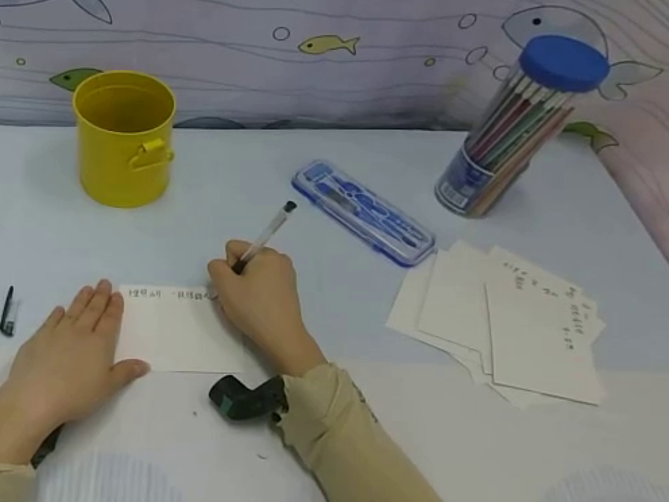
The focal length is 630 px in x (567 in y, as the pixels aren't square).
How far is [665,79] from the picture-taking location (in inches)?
30.00

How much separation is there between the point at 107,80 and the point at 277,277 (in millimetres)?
251

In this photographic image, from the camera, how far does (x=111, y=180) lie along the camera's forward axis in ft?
1.819

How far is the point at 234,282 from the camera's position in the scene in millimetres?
524

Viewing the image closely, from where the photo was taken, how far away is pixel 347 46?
0.684m

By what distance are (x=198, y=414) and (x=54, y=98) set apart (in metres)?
0.408

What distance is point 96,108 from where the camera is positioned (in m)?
0.526

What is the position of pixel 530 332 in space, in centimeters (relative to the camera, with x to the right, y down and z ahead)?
(16.8, 8.0, 62.7)

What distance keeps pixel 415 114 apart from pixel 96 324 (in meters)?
0.530

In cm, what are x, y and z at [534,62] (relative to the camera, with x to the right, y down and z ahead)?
(16.2, -17.6, 57.0)

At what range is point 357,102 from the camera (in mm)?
783

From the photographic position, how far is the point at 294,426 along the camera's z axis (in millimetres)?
484

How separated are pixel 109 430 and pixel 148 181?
0.831 feet

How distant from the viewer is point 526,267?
67.8 cm

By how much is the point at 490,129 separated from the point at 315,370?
0.305 metres

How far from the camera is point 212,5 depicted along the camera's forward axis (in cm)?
59.5

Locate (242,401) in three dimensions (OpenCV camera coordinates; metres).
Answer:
(-0.071, 0.128, 0.490)
